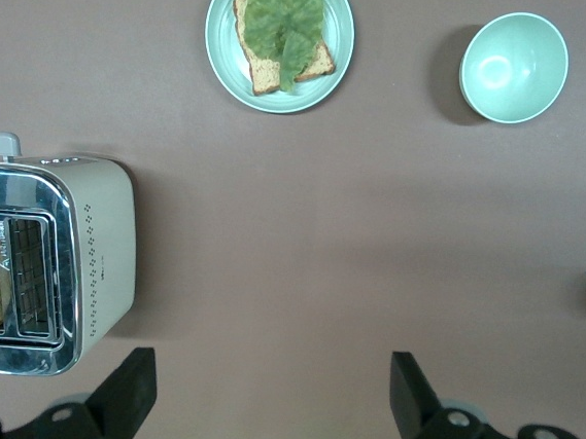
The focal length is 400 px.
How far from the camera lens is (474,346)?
64.3cm

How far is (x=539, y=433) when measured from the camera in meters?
0.096

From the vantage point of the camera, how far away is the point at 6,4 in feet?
1.819

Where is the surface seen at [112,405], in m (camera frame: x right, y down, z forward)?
(-0.053, 0.055, 0.117)

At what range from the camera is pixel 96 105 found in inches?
22.82

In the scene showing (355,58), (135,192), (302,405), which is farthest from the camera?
(302,405)

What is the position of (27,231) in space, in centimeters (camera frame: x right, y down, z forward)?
(-29.9, 1.4, 44.9)

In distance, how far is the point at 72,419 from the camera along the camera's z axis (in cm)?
10.3

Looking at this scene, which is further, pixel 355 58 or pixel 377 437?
pixel 377 437

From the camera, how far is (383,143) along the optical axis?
58.0 cm

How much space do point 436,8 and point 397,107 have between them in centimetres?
13.9

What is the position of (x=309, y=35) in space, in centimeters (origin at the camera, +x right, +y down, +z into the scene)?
(2.2, -24.1, 52.2)

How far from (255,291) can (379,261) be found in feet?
0.655

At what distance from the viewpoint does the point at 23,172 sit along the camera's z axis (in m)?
0.426

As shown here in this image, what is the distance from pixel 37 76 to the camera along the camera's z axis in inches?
22.56

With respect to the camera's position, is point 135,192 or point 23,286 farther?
point 135,192

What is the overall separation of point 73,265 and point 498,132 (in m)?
0.586

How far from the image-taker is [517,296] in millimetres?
623

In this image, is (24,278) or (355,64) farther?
(355,64)

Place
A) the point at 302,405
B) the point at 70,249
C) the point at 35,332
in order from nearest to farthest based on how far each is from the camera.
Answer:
the point at 70,249 → the point at 35,332 → the point at 302,405

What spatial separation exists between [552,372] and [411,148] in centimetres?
44.7

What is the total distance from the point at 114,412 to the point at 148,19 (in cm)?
56.9

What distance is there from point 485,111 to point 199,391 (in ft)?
2.040
